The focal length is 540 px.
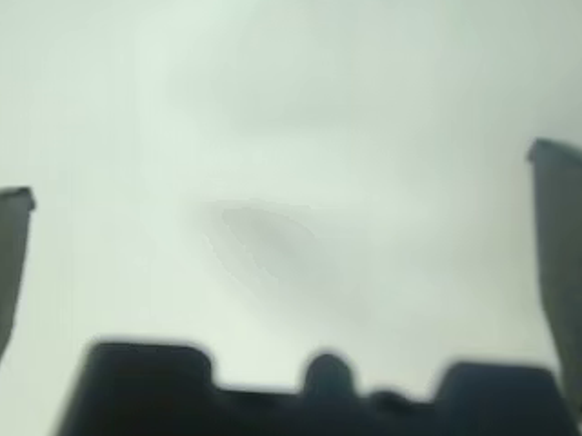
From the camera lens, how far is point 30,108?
0.506 ft

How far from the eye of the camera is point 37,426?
0.603ft

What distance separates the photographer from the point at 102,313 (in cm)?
16.1

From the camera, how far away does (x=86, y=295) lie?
6.37 inches

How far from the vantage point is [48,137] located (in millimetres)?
154

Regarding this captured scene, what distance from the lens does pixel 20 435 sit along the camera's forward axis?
0.188 meters

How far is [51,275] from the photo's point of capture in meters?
0.165

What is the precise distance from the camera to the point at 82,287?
0.531ft

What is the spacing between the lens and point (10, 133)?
159 millimetres
